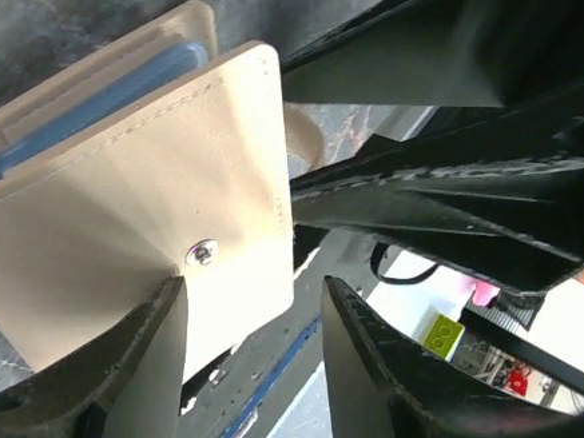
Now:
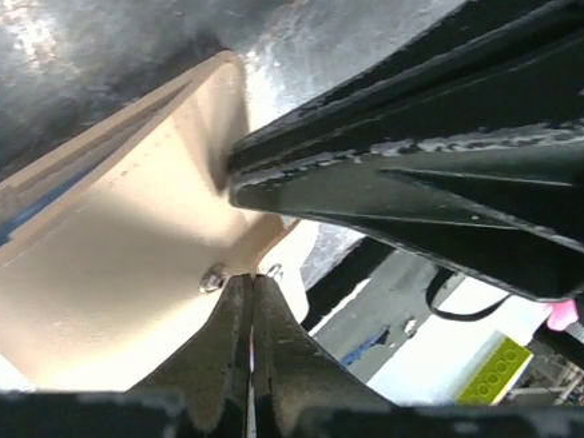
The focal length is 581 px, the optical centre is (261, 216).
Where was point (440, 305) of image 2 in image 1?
[385, 273]
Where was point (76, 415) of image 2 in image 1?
on the gripper
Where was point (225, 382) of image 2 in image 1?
on the gripper
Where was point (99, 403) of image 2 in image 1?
on the gripper
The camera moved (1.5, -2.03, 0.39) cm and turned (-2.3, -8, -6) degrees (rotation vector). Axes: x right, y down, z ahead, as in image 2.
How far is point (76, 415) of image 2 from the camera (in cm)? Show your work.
In image 1: it moves with the camera, so can't triangulate
Depth by eye ≈ 3.2 cm
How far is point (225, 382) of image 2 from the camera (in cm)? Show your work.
In image 1: it moves with the camera, so can't triangulate
Depth by eye ≈ 8.1 cm
